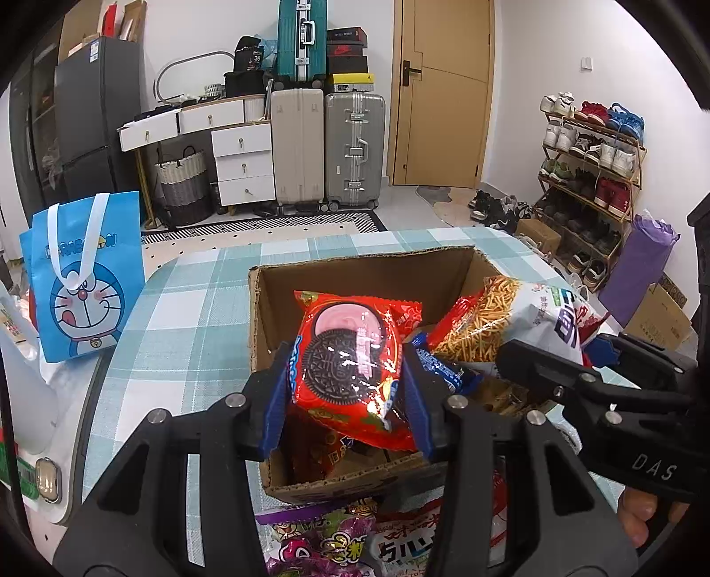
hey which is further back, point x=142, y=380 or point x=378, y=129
Point x=378, y=129

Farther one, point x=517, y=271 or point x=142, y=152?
Point x=142, y=152

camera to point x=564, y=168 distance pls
1.55 meters

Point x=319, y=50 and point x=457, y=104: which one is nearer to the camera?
Point x=319, y=50

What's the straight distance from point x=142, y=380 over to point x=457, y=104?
3.15 meters

